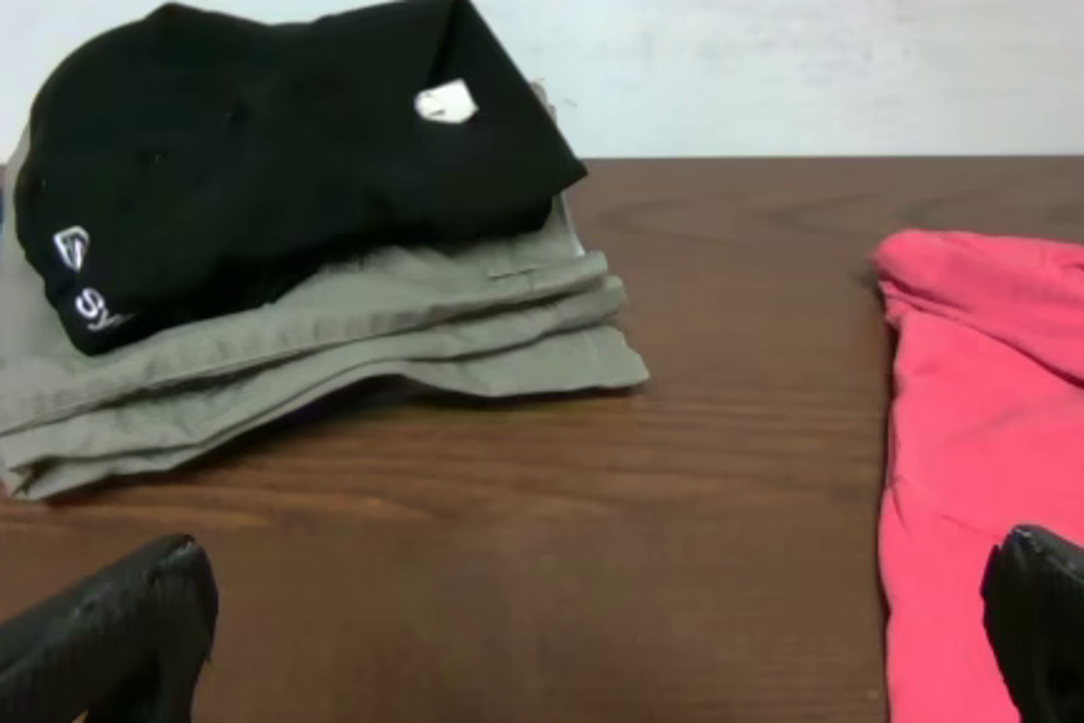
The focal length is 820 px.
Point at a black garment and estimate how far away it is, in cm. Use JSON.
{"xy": [237, 154], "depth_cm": 33.6}
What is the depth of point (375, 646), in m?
0.27
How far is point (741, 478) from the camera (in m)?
0.34
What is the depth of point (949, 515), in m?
0.32
